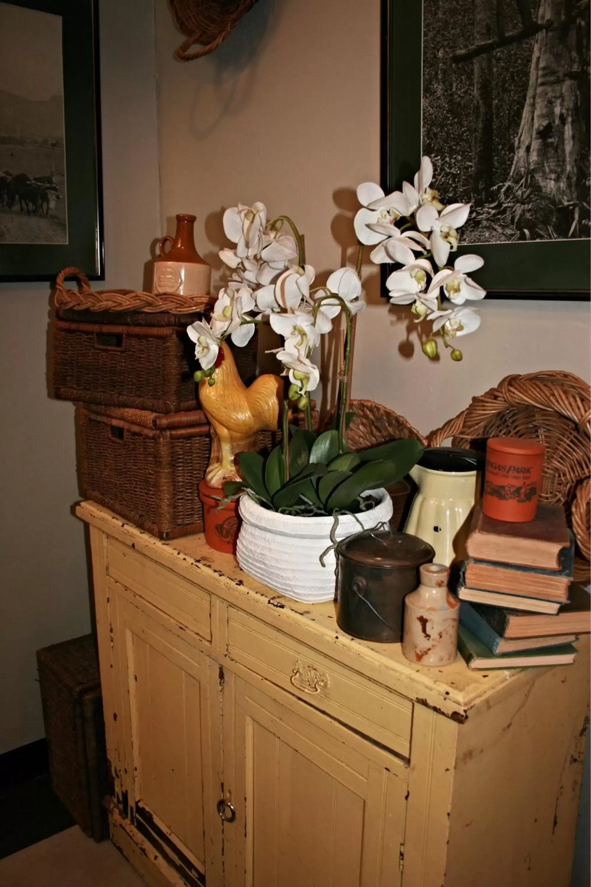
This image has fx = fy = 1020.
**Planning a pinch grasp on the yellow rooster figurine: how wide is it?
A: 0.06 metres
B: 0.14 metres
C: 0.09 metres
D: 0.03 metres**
B

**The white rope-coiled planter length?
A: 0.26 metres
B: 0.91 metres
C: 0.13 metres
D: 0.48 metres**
A

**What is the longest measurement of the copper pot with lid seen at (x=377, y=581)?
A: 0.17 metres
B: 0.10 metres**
A

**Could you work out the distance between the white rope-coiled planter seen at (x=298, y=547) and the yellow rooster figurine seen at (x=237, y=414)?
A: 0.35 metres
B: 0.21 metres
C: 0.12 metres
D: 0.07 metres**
A

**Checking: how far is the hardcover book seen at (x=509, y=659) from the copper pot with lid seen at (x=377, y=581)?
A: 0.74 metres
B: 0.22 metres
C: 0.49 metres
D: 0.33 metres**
B

